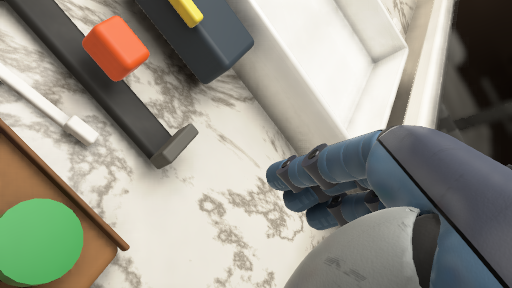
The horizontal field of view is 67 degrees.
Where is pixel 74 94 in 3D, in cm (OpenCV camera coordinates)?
(-17.8, -4.9, 38.4)

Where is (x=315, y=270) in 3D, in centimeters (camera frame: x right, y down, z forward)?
(1.3, 2.7, 8.3)

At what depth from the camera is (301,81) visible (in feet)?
1.74

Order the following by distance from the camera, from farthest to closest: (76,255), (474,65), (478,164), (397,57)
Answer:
(397,57) > (474,65) > (76,255) > (478,164)

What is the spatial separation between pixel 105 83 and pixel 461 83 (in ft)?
1.85

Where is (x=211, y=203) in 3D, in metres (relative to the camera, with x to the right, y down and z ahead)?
(-0.052, 0.070, 0.460)

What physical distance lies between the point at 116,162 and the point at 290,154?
0.927 feet

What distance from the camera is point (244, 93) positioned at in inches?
22.35

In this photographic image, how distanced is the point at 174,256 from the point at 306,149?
0.902 ft

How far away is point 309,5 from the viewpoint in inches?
31.35

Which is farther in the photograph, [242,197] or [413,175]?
[242,197]

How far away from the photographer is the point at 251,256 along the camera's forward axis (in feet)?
1.57

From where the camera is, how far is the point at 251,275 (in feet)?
1.54

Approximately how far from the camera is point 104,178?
0.38 metres

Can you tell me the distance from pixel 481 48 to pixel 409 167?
0.74m

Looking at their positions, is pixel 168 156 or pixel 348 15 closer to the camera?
pixel 168 156

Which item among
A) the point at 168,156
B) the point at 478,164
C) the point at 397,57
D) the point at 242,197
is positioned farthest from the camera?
the point at 397,57

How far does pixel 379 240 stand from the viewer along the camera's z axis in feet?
0.25

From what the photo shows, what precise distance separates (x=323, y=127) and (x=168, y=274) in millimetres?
294

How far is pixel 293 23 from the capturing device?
726 millimetres

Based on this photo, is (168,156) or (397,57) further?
(397,57)

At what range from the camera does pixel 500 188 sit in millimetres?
70

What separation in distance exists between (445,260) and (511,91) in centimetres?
59.2
